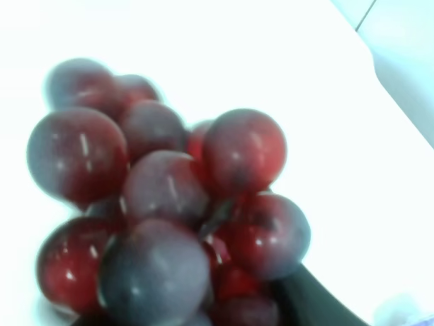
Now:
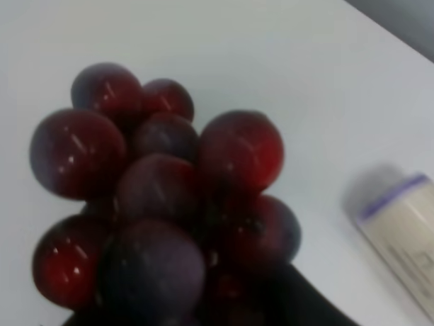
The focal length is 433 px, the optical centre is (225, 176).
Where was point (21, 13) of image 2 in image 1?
[88, 9]
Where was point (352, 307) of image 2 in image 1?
out of view
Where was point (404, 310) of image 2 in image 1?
out of view
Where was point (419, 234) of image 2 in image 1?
out of view
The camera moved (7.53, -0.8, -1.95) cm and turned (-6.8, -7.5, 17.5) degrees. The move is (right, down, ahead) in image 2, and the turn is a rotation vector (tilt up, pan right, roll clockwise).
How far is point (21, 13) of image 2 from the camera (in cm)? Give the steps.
In image 1: (88, 9)
Lens distortion: small
With the camera's turn undone = (88, 9) rotated by (6.8, 7.5, -17.5) degrees = (91, -2)
Parallax in x = 91 - 21 = 70 px
Pixels from centre = 91 - 225 = -134 px
Depth = (focal length × move right - pixels from centre × move ahead) / parallax = (433 × 7.53 - (-134) × (-1.95)) / 70 = (3260.49 - 261.3) / 70 = 2999.19 / 70 = 42.8 cm
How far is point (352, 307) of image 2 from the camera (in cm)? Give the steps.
In image 1: out of view, so can't triangulate
Depth ≈ 33.8 cm
